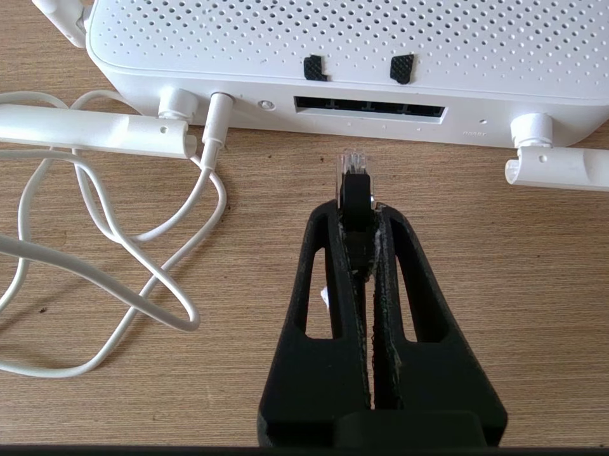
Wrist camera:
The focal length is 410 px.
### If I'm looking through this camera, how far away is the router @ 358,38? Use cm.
14.6

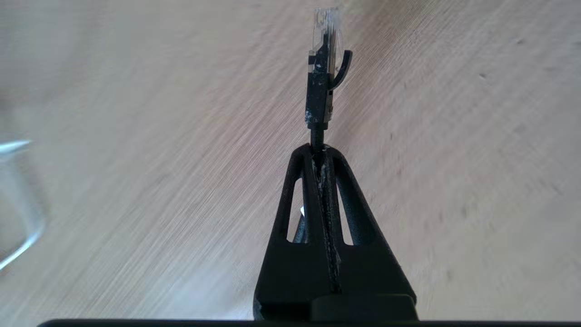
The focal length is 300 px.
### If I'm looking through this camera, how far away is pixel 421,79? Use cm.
13.6

